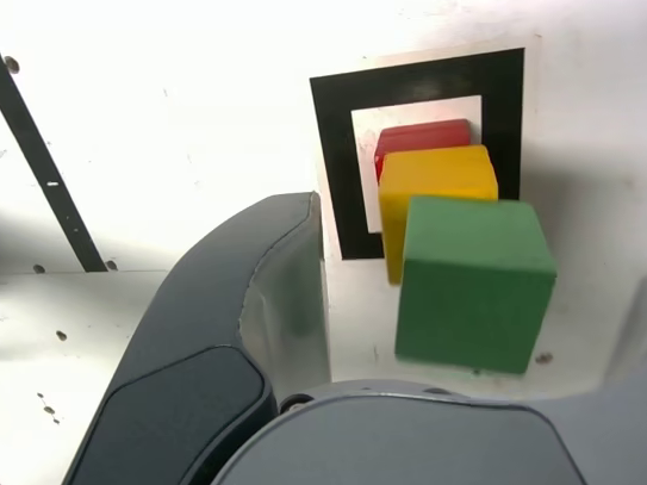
Ranking the spot at [36, 209] and the spot at [476, 184] by distance from the camera, which comes out farther?
Options: the spot at [476, 184] | the spot at [36, 209]
the spot at [36, 209]
Give me the range from the camera to the spot at [160, 100].
Options: 37.4cm | 24.8cm
24.8cm
What's the camera's distance to the spot at [533, 240]?
Options: 49.4cm | 25.3cm | 13.0cm
13.0cm
Camera distance of the spot at [168, 213]?
Options: 28.6cm | 41.3cm
28.6cm
